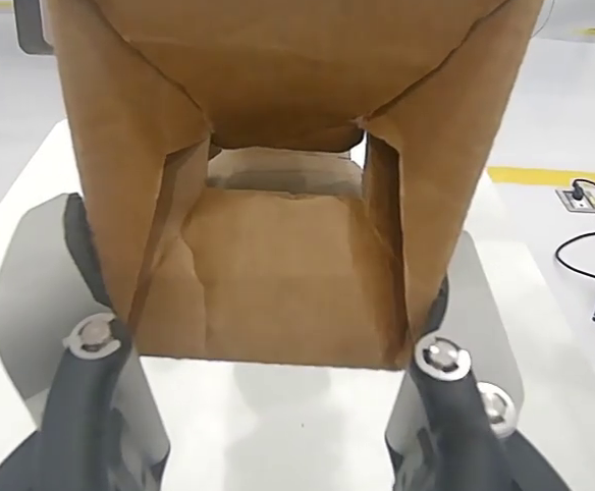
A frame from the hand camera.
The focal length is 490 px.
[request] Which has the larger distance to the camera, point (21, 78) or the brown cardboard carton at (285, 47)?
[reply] Point (21, 78).
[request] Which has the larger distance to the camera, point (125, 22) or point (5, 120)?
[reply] Point (5, 120).
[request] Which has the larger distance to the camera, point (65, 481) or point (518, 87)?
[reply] Point (518, 87).
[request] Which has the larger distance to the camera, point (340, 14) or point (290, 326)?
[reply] Point (290, 326).
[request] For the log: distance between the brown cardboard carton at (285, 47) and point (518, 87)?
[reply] About 100.6 inches, straight-line.
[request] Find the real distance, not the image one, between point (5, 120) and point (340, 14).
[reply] Around 82.4 inches.
